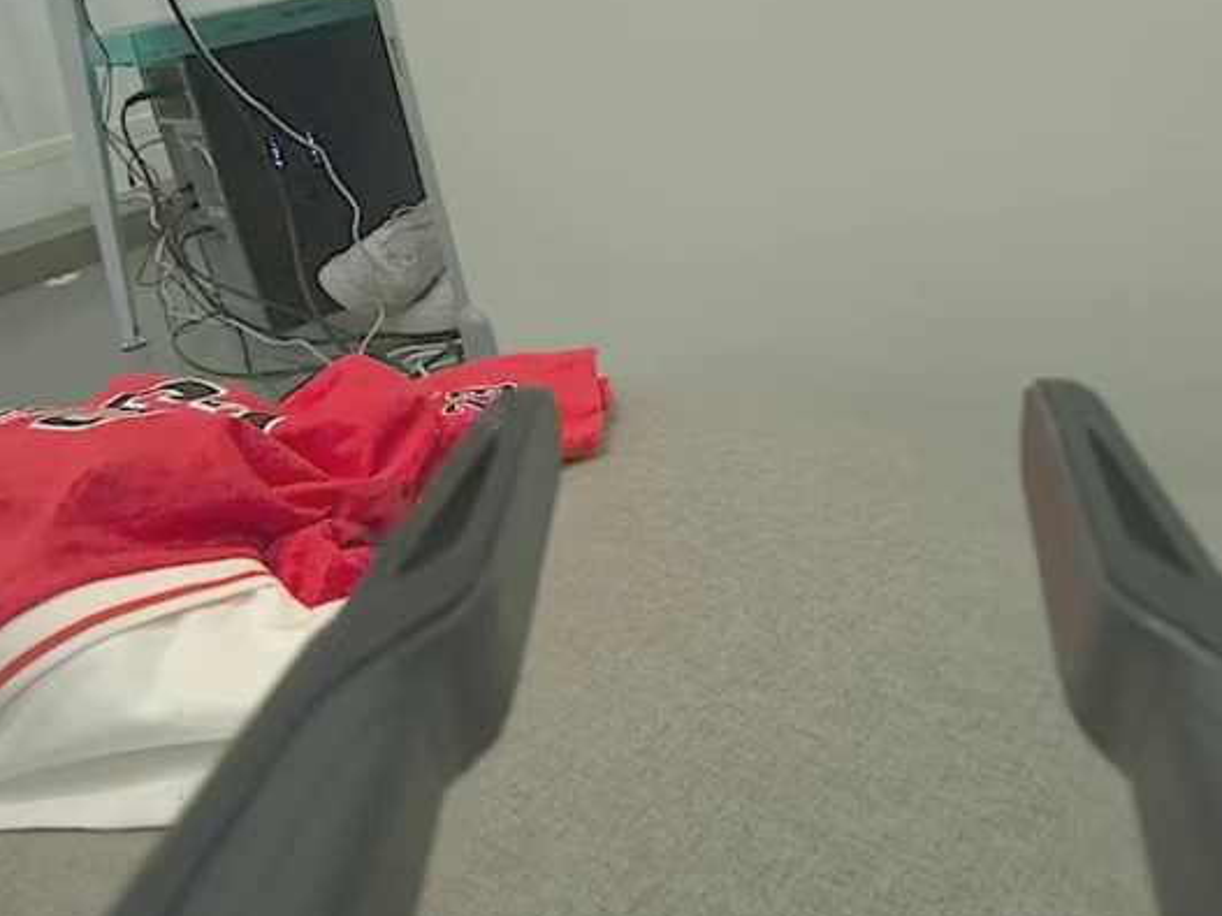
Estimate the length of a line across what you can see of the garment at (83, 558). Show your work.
Actual span ≈ 13.2 cm
Endpoints: (71, 410), (107, 823)
Span in the image = sqrt((107 - 71)^2 + (823 - 410)^2) = 415 px
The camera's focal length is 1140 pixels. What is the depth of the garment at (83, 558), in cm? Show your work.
Depth = focal length * actual span / span in the image = 1140 * 13.2 / 415 = 36.3 cm
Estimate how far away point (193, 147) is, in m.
1.830
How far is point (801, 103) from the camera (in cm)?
78.4
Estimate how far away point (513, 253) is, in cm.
103.9
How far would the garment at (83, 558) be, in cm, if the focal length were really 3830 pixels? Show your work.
Depth = focal length * actual span / span in the image = 3830 * 13.2 / 415 = 121.8 cm
